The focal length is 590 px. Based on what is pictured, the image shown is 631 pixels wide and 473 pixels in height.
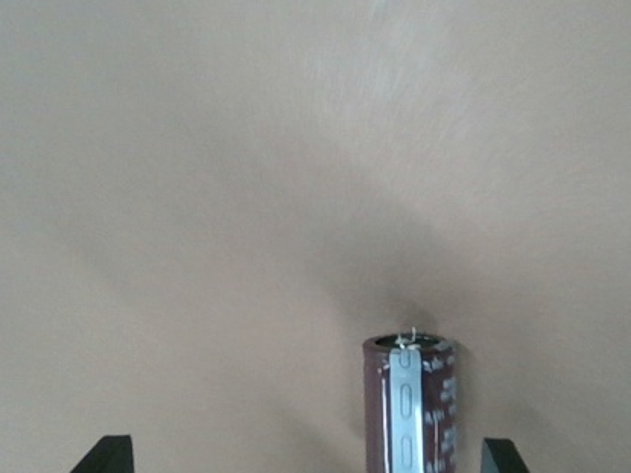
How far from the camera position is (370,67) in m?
0.21

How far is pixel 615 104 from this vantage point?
0.602ft

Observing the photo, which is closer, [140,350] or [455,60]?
[455,60]

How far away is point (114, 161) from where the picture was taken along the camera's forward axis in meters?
0.24

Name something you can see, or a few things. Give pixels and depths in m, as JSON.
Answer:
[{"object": "electrolytic capacitor", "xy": [411, 415], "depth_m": 0.179}]

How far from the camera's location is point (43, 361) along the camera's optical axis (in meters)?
0.26

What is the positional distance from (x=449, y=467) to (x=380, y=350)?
0.04 meters

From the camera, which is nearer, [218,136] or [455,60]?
[455,60]

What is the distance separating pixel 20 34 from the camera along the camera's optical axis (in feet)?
0.82

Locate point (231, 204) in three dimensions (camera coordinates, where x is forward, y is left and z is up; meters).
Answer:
(0.226, 0.031, 0.012)

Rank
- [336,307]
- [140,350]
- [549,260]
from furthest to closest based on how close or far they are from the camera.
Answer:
1. [140,350]
2. [336,307]
3. [549,260]

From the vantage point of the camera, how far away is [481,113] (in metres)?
0.20

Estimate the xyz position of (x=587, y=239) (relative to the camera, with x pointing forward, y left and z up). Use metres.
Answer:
(0.188, -0.089, -0.001)

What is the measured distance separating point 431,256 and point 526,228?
0.109ft

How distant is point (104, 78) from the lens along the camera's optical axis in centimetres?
24.0

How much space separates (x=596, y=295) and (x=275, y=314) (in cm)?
11.3

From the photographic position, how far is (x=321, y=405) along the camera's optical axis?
0.22 meters

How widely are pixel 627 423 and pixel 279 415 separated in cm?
12.2
